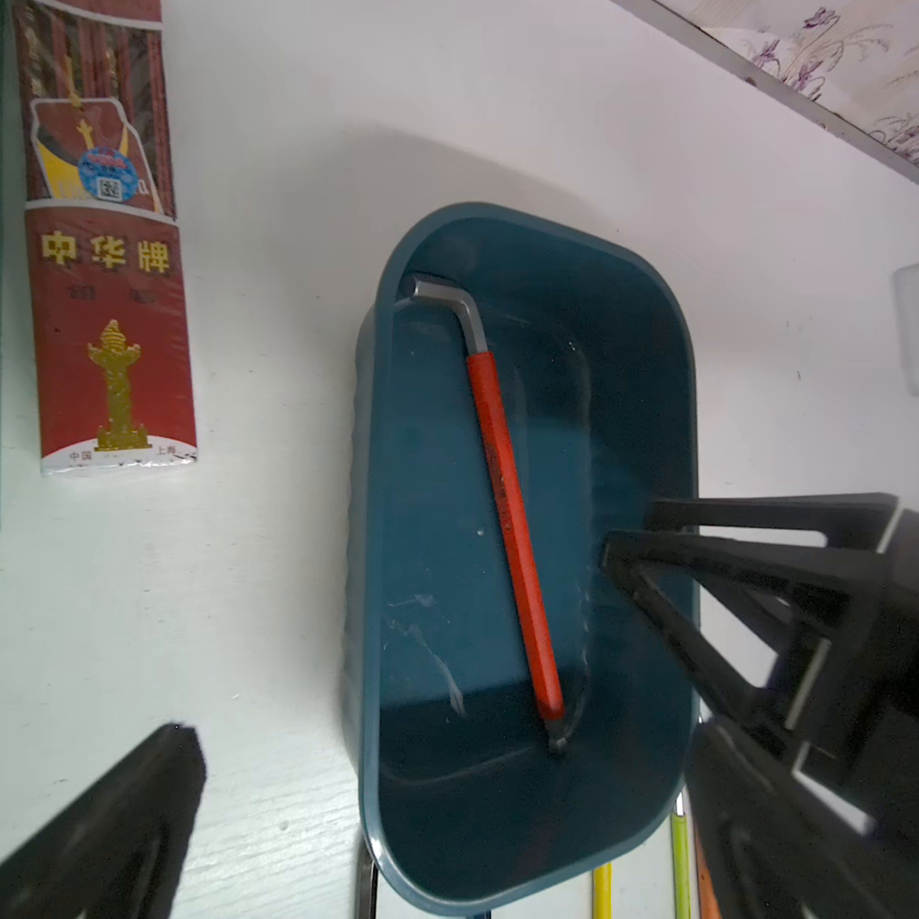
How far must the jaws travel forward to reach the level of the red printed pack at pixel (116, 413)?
The red printed pack at pixel (116, 413) is 10.7 centimeters ahead.

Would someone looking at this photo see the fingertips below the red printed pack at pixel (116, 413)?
Yes.

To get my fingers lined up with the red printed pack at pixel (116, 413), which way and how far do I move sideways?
11.7 centimeters to the left, approximately.

